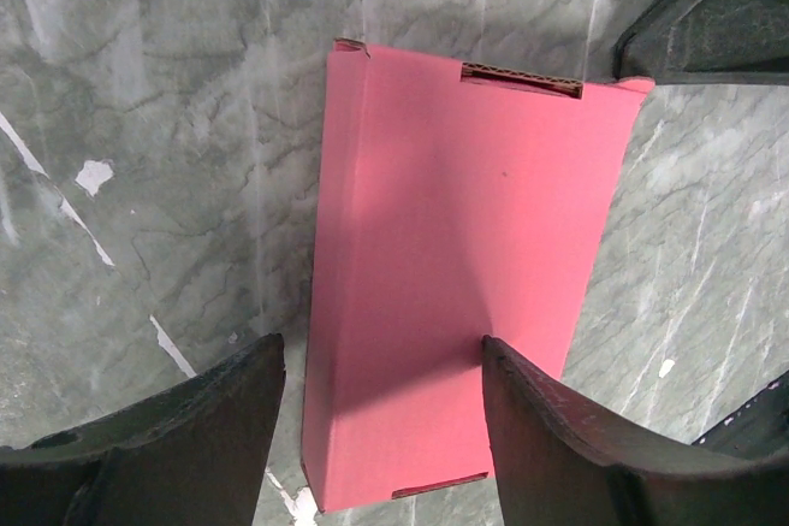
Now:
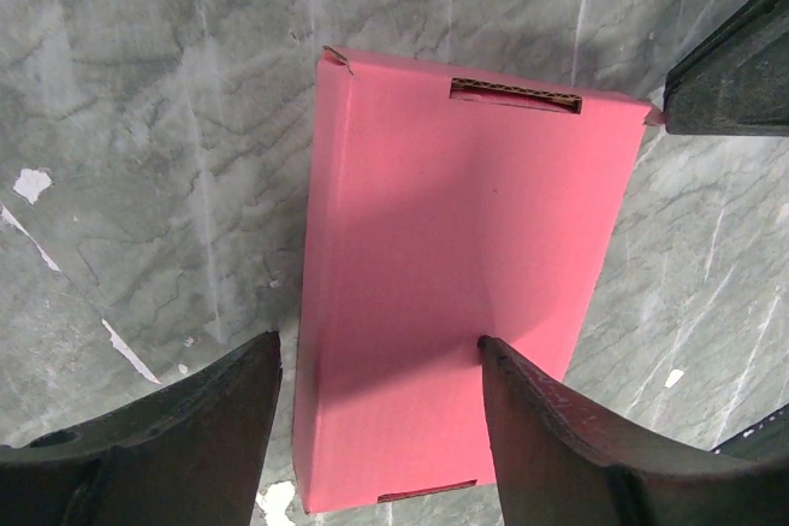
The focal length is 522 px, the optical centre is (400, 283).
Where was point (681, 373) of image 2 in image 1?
[672, 363]
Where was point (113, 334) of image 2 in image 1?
[160, 331]
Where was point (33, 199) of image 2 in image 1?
[93, 191]
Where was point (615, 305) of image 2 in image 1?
[616, 296]
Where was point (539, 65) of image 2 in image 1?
[556, 70]
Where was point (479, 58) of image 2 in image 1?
[506, 62]
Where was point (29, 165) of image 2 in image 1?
[93, 157]
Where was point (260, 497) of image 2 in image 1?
[291, 502]
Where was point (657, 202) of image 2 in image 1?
[652, 199]
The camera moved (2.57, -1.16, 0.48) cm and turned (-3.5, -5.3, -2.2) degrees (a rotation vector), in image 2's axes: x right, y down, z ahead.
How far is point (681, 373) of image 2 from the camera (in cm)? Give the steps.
In image 1: (672, 363)
Lens distortion: small
Without the rotation = (672, 363) rotated by (3.5, 5.3, 2.2) degrees = (731, 346)
Disparity in x = 731 - 681 = 50 px
Pixels from centre = 731 - 400 = 331 px
Depth = (focal length · move right - pixels from centre · move ahead) / disparity = (522 · 2.57 - 331 · 0.48) / 50 = (1341.54 - 158.88) / 50 = 1182.66 / 50 = 23.7 cm
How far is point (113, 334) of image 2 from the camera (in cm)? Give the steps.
In image 1: (160, 331)
Lens distortion: small
Without the rotation = (160, 331) rotated by (3.5, 5.3, 2.2) degrees = (216, 290)
Disparity in x = 216 - 113 = 103 px
Pixels from centre = 216 - 400 = -184 px
Depth = (focal length · move right - pixels from centre · move ahead) / disparity = (522 · 2.57 - (-184) · 0.48) / 103 = (1341.54 - (-88.32)) / 103 = 1429.86 / 103 = 13.9 cm
